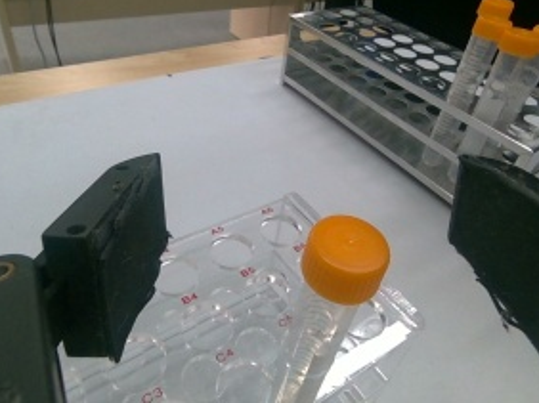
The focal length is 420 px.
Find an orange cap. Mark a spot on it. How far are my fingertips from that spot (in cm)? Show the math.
Where the fingertips would meet: at (302, 181), depth: about 11.2 cm
Orange cap: at (344, 254), depth: about 10.0 cm
Ahead = object depth - fingertip depth = 10.0 - 11.2 = -1.2 cm
Right of the fingertips: about 0.9 cm
Down from the fingertips: about 1.8 cm
Total distance = sqrt(ahead^2 + right^2 + down^2) = sqrt((-1.2)^2 + 0.9^2 + 1.8^2) = 2.3 cm
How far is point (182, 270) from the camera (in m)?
0.155
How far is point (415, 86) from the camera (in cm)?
30.0
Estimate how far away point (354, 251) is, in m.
0.101
